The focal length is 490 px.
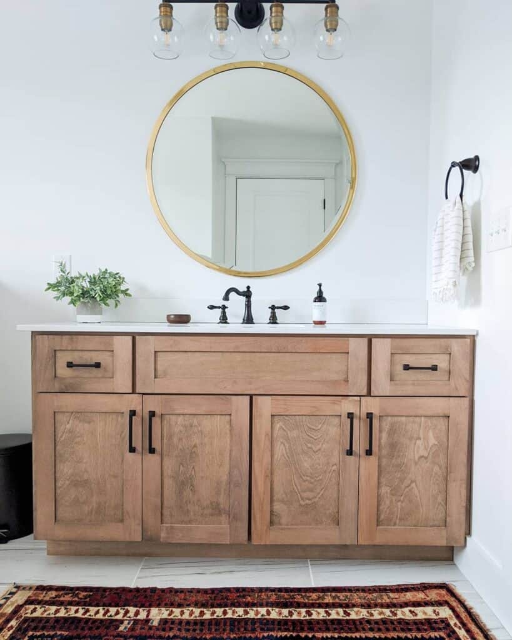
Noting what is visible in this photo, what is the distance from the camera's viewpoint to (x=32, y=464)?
6.21 feet

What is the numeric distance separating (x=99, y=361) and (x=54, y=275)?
73 cm

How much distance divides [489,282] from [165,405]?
124 cm

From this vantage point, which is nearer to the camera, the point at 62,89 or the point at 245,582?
the point at 245,582

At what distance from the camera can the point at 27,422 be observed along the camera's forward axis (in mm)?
2322

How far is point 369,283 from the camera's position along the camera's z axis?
2316 millimetres

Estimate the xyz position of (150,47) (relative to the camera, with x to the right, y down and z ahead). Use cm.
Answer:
(-49, -128, 227)

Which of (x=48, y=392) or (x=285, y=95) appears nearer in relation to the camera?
(x=48, y=392)

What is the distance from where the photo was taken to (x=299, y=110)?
7.49 feet

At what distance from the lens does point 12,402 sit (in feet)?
7.59

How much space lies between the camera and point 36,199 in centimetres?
230

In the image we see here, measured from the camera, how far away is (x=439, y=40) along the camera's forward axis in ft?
7.14

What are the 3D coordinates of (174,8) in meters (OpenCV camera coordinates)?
(-0.38, -1.45, 2.25)

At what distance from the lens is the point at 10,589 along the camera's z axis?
166 centimetres

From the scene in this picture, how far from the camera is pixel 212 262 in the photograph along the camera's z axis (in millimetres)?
2295

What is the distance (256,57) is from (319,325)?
1307mm

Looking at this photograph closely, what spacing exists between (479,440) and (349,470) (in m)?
0.47

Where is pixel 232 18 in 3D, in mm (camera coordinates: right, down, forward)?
(-110, -1399, 2250)

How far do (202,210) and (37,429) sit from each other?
3.88 ft

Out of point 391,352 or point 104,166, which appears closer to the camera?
point 391,352

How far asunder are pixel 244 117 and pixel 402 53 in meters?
0.80
